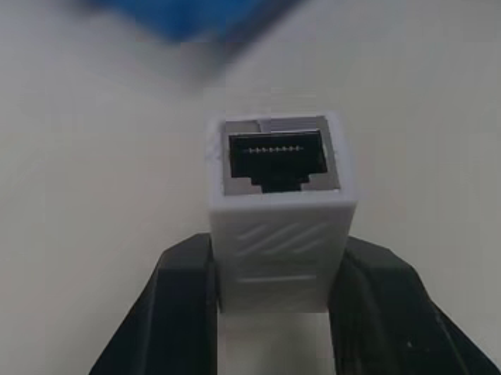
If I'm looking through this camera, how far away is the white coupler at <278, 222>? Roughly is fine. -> 8cm.
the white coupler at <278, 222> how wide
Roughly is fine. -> 2cm.
